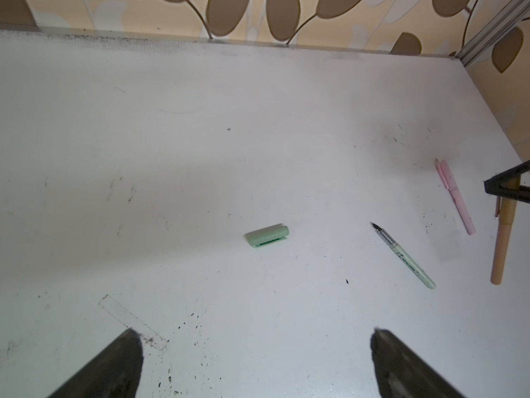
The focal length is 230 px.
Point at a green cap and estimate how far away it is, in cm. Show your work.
Pixel: (266, 235)
Opposite edges: (247, 242), (288, 228)
Size in the image = √((288 − 247)² + (242 − 228)²) = 43 px
True size ≈ 5.9 cm
Distance from the camera = focal length × true size ÷ size in the image = 230 × 5.9 ÷ 43 = 31.6 cm
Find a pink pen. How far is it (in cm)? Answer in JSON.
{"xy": [455, 197], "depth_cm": 42.6}
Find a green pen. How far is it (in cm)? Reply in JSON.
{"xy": [405, 256], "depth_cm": 36.0}
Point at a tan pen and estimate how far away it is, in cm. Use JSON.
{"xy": [503, 244], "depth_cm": 29.6}
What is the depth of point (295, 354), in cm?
28.3
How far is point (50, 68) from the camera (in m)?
0.34
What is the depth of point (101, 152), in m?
0.31
